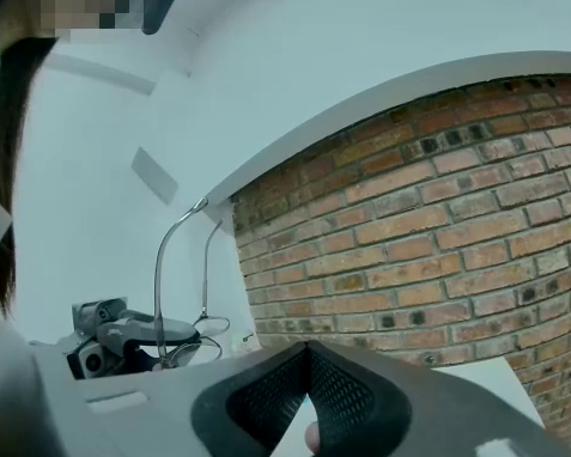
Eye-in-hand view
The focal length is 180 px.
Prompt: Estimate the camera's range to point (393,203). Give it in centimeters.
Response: 40.4

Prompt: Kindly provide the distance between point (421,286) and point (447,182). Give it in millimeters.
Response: 261

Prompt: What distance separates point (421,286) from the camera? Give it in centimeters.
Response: 33.7

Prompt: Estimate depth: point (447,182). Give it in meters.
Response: 0.329

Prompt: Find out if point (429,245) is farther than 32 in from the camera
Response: no

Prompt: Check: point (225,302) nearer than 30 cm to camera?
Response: no

